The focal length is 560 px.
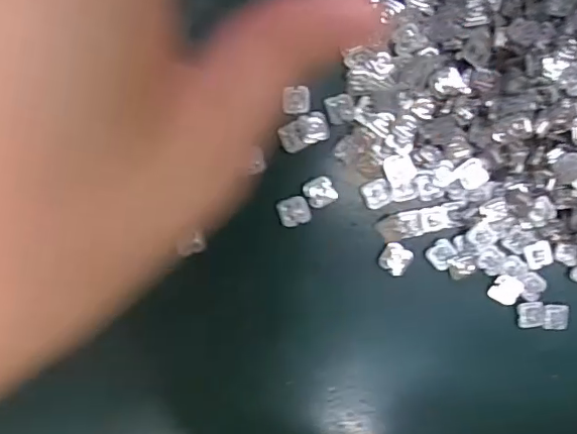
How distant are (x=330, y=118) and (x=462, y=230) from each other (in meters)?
0.067

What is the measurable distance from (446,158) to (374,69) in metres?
0.043

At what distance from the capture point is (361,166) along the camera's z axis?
0.693ft

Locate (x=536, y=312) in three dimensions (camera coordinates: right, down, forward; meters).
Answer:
(0.099, 0.038, 0.224)

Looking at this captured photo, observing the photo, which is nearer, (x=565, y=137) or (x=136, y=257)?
(x=136, y=257)

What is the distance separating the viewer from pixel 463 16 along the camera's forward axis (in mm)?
206

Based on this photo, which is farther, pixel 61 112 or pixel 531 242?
pixel 531 242

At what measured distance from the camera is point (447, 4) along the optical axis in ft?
0.682

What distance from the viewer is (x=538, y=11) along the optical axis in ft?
0.691

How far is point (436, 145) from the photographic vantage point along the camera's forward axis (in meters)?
0.212

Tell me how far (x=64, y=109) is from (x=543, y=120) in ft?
0.588

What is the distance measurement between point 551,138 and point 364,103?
71mm

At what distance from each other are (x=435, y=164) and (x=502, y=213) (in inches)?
1.29

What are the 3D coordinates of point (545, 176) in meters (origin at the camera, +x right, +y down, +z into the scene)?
(0.097, -0.015, 0.212)

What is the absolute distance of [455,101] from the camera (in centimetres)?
20.8

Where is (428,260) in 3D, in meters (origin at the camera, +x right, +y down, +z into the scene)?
(0.054, 0.017, 0.218)

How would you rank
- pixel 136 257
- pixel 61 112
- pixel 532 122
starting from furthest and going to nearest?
pixel 532 122
pixel 136 257
pixel 61 112

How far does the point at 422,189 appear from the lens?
0.216 m

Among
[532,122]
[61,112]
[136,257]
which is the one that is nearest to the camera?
[61,112]

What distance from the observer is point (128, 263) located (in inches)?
4.03

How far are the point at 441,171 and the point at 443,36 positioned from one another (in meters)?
0.050

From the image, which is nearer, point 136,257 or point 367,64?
point 136,257

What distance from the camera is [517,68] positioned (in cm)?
20.8
